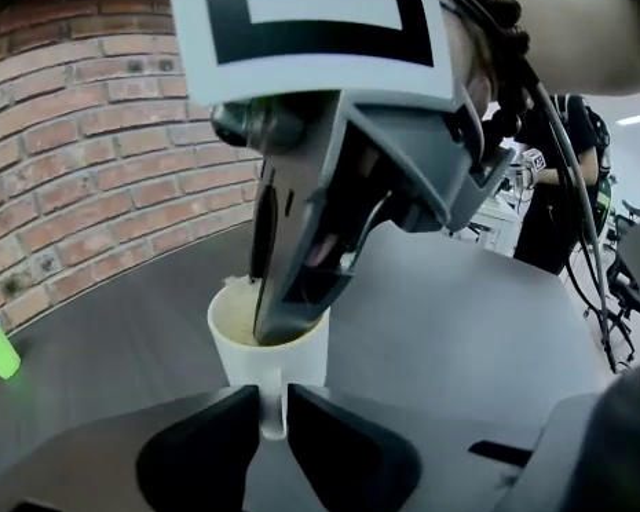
How far is pixel (123,361) beyond the white cup located at (244,361) as seen from the camera?
a: 60 millimetres
b: 29 millimetres
=> a: 60 millimetres
How far is pixel (141,262) beyond pixel (225,123) as seen from the camera?
a: 278 millimetres
b: 1277 millimetres
c: 462 millimetres
d: 768 millimetres
=> a: 278 millimetres
How far is pixel (171,245) beyond pixel (125,174) as seen from the camera?
a: 12 millimetres
b: 123 millimetres
c: 26 millimetres
d: 57 millimetres
=> b: 123 millimetres
How far is pixel (134,266) beyond pixel (161,373) as seen from the camera?
a: 210 millimetres
b: 357 millimetres
c: 124 millimetres
d: 607 millimetres
=> a: 210 millimetres
